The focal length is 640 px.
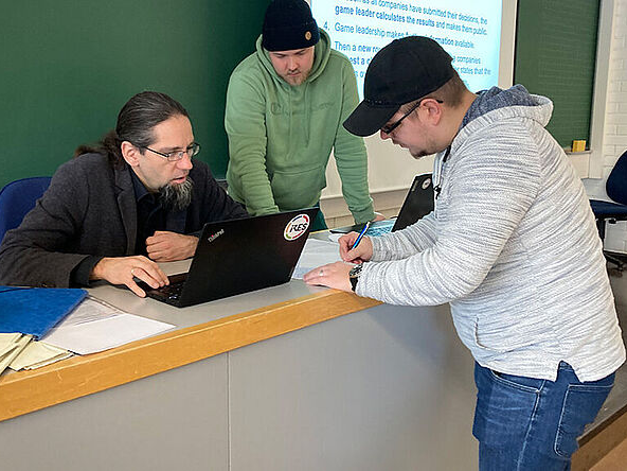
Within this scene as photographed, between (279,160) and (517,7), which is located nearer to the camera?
(279,160)

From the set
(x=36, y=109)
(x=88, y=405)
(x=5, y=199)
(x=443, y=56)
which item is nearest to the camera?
(x=88, y=405)

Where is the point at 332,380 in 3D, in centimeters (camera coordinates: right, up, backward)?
(4, -33, -146)

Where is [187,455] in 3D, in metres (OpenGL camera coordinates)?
(-0.23, -0.40, -1.16)

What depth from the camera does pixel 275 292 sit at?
1.43 metres

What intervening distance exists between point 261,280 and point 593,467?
1805 mm

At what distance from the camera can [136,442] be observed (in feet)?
3.53

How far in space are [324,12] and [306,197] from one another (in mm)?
1024

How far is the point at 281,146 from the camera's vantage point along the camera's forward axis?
2.59 meters

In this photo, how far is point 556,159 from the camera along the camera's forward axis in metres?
1.22

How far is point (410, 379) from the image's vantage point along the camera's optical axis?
5.55 ft

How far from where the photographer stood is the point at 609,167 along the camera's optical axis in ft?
19.5

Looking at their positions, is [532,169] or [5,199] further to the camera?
[5,199]

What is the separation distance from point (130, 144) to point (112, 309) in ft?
2.02

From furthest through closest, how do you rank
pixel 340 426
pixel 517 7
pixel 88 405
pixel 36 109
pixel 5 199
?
pixel 517 7 → pixel 36 109 → pixel 5 199 → pixel 340 426 → pixel 88 405

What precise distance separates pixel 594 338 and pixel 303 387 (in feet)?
1.96

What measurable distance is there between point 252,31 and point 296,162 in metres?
0.71

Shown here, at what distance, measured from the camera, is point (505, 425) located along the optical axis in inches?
53.2

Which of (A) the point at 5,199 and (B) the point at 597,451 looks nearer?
(A) the point at 5,199

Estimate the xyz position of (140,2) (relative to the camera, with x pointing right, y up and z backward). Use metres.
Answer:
(-0.68, 0.92, -2.49)

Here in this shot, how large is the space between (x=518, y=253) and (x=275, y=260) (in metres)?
0.50

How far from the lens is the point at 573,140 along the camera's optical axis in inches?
229

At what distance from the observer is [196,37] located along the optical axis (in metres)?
2.70
